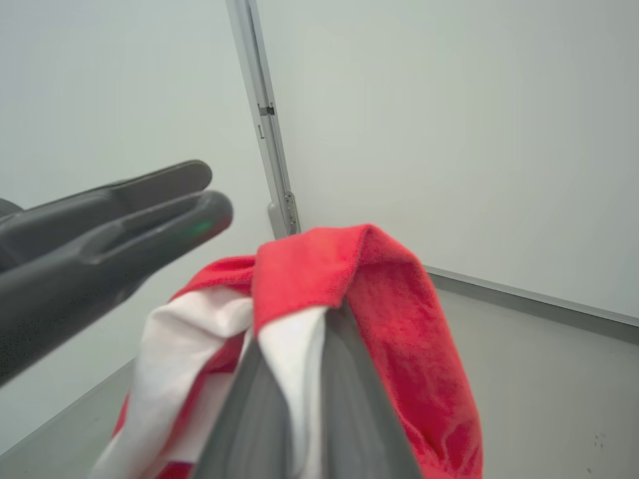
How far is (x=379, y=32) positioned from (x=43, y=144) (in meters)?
0.668

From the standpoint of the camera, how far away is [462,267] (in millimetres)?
827

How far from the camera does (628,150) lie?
54.7 cm

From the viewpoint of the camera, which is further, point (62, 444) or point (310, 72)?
point (310, 72)

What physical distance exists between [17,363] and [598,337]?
3.092ft

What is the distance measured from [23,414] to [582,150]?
3.714 ft

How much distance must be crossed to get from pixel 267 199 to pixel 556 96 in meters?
0.679

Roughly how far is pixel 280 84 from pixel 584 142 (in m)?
0.686

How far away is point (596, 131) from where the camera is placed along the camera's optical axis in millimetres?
559

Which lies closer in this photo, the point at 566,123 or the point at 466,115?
the point at 566,123

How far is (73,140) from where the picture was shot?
21.28 inches

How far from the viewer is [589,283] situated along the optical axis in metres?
0.673

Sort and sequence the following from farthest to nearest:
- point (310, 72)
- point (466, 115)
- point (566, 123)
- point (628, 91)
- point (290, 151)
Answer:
point (290, 151), point (310, 72), point (466, 115), point (566, 123), point (628, 91)

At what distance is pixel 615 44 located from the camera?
496mm

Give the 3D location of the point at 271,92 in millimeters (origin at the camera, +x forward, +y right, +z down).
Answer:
(912, -137, -416)

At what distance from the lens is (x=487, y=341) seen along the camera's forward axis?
29.48 inches

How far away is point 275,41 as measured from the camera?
82.8cm

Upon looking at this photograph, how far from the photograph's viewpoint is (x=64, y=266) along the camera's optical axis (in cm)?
7.8

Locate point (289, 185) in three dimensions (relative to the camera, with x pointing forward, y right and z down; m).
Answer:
(1.044, -0.098, -0.173)

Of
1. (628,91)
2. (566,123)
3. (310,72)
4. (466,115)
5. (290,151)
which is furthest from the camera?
(290,151)

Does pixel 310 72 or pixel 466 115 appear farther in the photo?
pixel 310 72

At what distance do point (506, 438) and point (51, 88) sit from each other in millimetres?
965

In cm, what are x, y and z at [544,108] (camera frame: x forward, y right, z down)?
(58.7, 38.9, -22.7)
